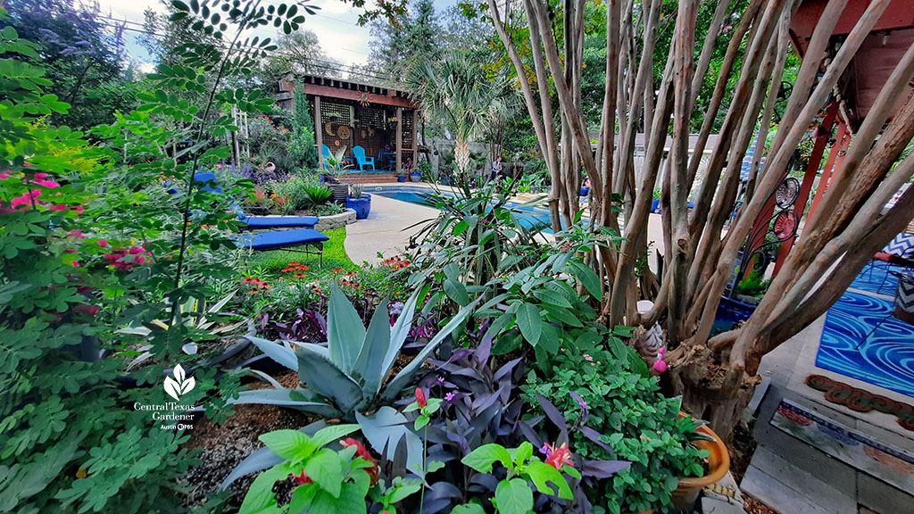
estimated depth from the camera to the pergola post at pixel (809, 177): 13.9 feet
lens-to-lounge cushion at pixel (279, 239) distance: 14.5 feet
